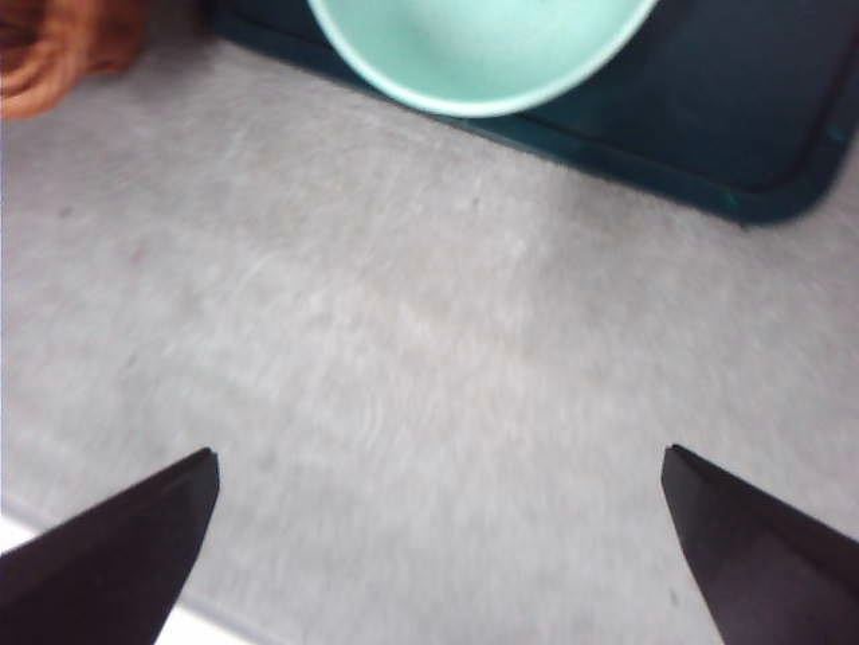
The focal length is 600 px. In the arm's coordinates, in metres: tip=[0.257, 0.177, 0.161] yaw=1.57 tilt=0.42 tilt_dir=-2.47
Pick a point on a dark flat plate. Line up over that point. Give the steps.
Dark flat plate: at (752, 121)
Spot straight below the gripper: (525, 377)
Error right in the picture ≈ 0.080 m
Error up in the picture ≈ 0.099 m
Picture right, in the arm's axes = (cos(yaw), sin(yaw)) = (cos(1.57), sin(1.57)) = (0.001, 1.000)
Picture up, in the arm's axes = (-sin(yaw), cos(yaw)) = (-1.000, 0.001)
Move = error right * picture right + error up * picture up = 0.080 * (0.001, 1.000) + 0.099 * (-1.000, 0.001) = (-0.099, 0.080) m
Goal = tip + move = (0.257, 0.177) + (-0.099, 0.080) = (0.158, 0.257) m
Length of the move = sqrt((-0.099)^2 + 0.080^2) = 0.127 m
Lined up before the move (within 0.02 m)? 0.127 >= 0.02, so no
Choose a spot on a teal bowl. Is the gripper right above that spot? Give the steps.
Teal bowl: at (477, 47)
Spot straight below the gripper: (525, 377)
Error right in the picture ≈ -0.021 m
Error up in the picture ≈ 0.130 m
Picture right, in the arm's axes = (cos(yaw), sin(yaw)) = (cos(1.57), sin(1.57)) = (0.001, 1.000)
Picture up, in the arm's axes = (-sin(yaw), cos(yaw)) = (-1.000, 0.001)
Move = error right * picture right + error up * picture up = -0.021 * (0.001, 1.000) + 0.130 * (-1.000, 0.001) = (-0.130, -0.021) m
Goal = tip + move = (0.257, 0.177) + (-0.130, -0.021) = (0.127, 0.156) m
Length of the move = sqrt((-0.130)^2 + (-0.021)^2) = 0.132 m
Lined up (within 0.02 m)? 0.132 >= 0.02, so no
